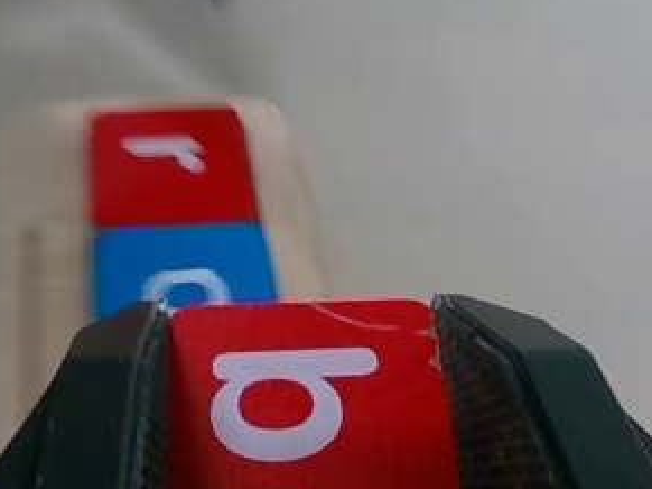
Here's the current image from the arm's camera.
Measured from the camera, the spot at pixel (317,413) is 9 cm away.
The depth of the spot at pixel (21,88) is 19 cm.
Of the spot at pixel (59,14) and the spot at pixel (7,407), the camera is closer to the spot at pixel (7,407).
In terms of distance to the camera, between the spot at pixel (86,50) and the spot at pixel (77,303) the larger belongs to the spot at pixel (86,50).
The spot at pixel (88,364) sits 8 cm from the camera.
